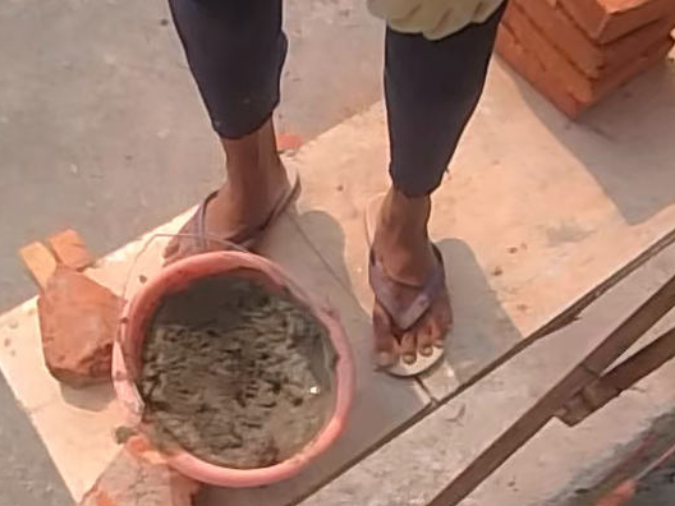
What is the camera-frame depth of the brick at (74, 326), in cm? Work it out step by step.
Edge pixels: (78, 271), (78, 388)
Real size across the line of sight ≈ 14.1 cm
Size in the image = 388 − 271 = 117 px
Focal length ≈ 780 px
Depth = focal length × real size ÷ size in the image = 780 × 14.1 ÷ 117 = 94.0 cm
